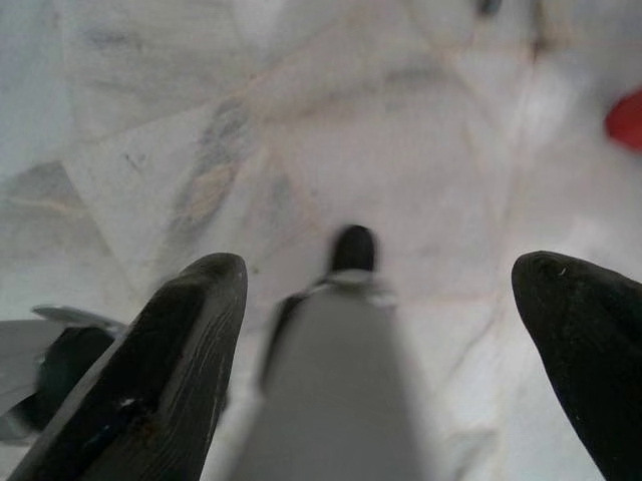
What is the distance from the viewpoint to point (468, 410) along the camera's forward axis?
0.618 m

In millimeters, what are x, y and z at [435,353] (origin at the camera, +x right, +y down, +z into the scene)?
(178, 176, 625)

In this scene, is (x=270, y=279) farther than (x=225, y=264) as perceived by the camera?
Yes

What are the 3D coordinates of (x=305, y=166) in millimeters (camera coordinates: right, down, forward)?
(-25, -116, 651)

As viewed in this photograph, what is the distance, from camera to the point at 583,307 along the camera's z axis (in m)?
0.073

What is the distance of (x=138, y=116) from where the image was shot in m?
0.689

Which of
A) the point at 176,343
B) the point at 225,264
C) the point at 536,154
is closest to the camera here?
the point at 176,343

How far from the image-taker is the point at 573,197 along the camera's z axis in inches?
24.08

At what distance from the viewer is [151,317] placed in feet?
0.223

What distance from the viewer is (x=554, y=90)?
61.4 cm

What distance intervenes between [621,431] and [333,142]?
0.610 metres

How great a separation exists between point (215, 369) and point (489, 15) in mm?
716

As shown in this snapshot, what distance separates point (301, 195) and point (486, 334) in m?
0.357

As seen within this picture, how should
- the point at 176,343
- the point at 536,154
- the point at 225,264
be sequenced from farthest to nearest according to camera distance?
the point at 536,154 → the point at 225,264 → the point at 176,343

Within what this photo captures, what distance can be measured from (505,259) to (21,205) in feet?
2.707

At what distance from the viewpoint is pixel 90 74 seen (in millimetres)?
702

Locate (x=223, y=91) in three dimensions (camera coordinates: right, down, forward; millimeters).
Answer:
(-162, -245, 670)

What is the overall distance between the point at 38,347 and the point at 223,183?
15.72 inches

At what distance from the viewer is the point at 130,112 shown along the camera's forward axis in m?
0.691

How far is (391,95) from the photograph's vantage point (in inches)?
25.07

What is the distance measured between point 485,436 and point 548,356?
0.627 meters

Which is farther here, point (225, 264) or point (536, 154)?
point (536, 154)

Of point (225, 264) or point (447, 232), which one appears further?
point (447, 232)
